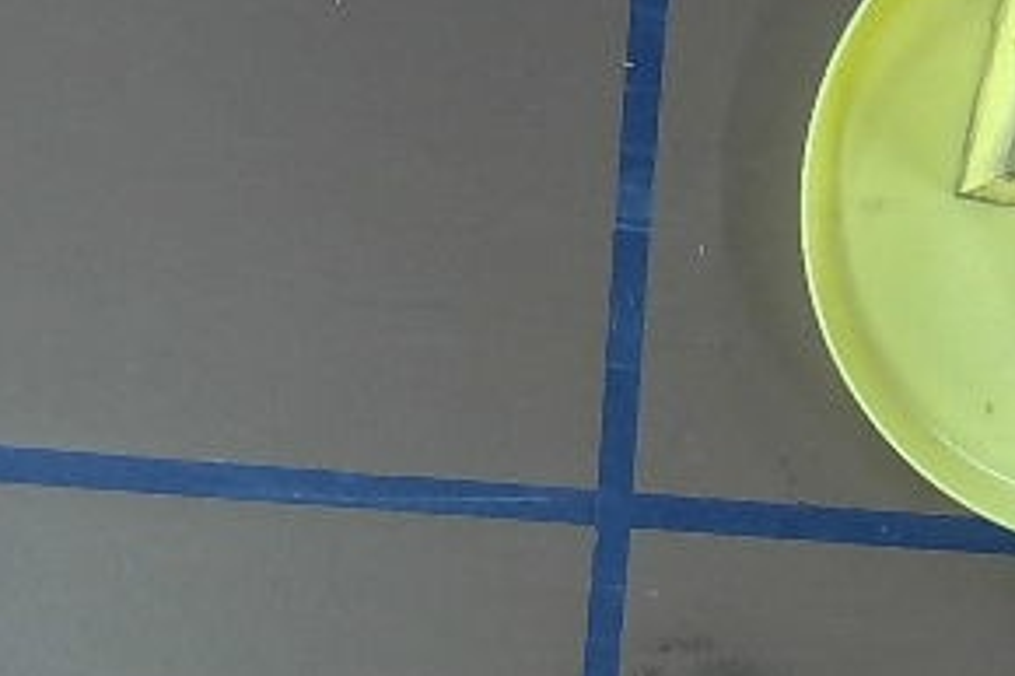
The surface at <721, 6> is 0.0 inches above the table.
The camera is 17.6 inches above the table.
